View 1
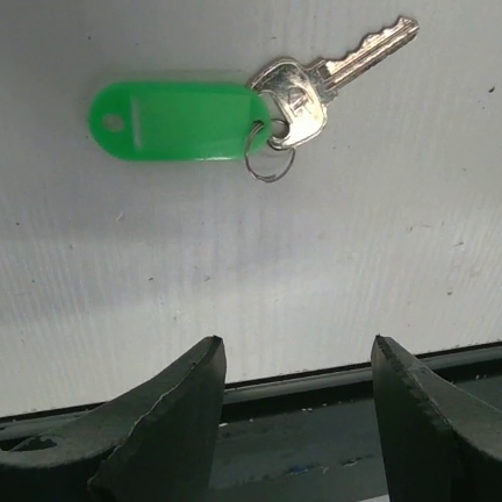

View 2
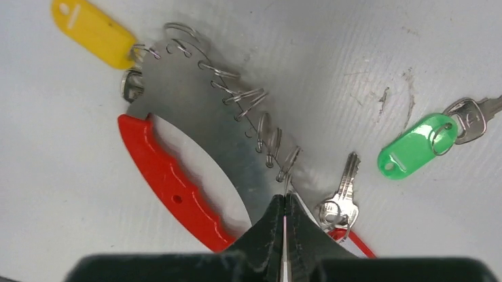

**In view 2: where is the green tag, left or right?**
right

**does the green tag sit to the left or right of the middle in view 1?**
left

